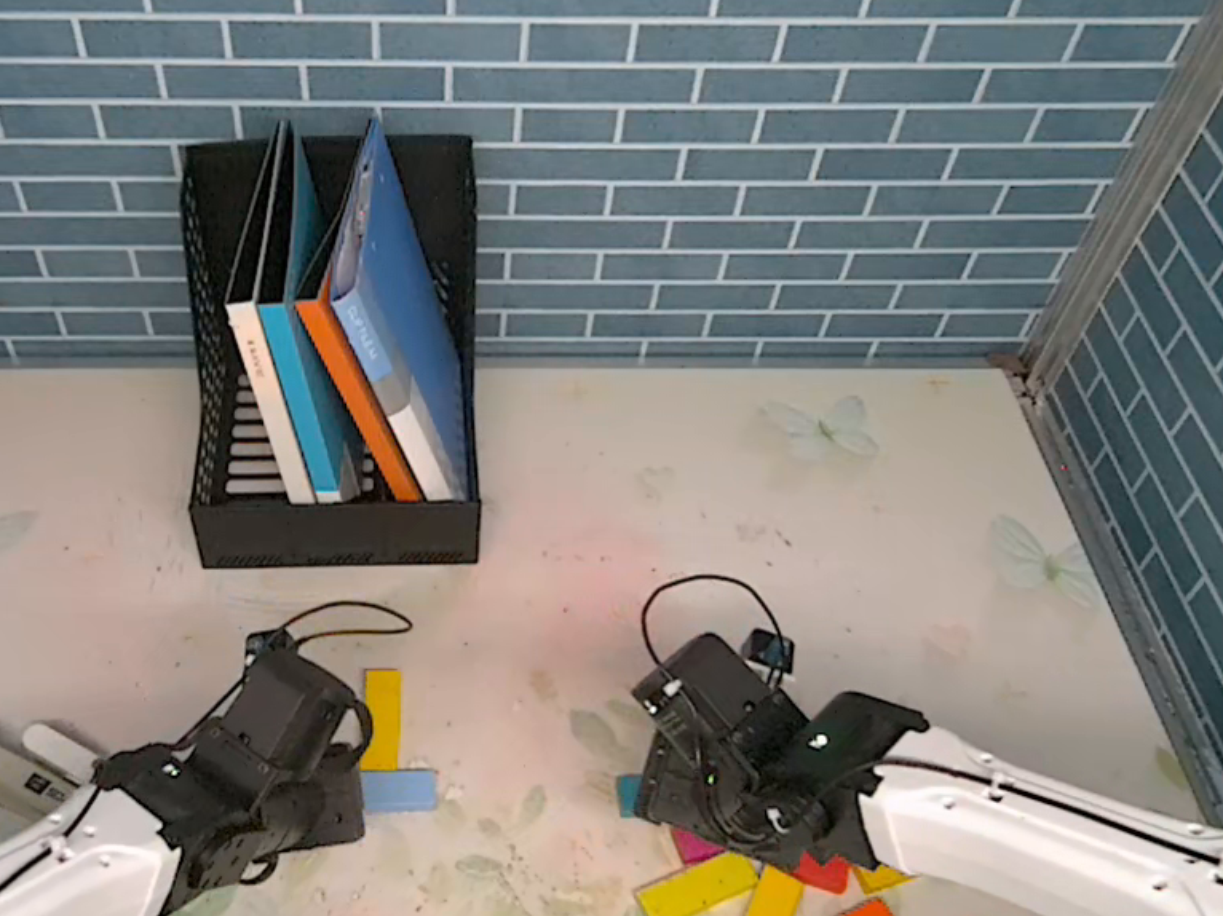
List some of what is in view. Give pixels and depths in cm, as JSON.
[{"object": "white book", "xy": [251, 329], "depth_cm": 86.0}, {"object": "black mesh file holder", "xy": [334, 379], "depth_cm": 92.0}, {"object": "blue folder", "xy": [406, 348], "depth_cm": 96.5}, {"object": "orange book", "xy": [401, 489], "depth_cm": 101.3}, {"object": "teal book", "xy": [305, 371], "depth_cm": 89.8}]
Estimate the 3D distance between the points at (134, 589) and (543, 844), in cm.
42.9
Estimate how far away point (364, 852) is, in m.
0.908
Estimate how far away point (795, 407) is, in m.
1.215
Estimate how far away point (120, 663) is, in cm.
101.1
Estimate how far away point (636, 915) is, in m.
0.876
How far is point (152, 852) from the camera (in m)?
0.578
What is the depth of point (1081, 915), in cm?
51.5
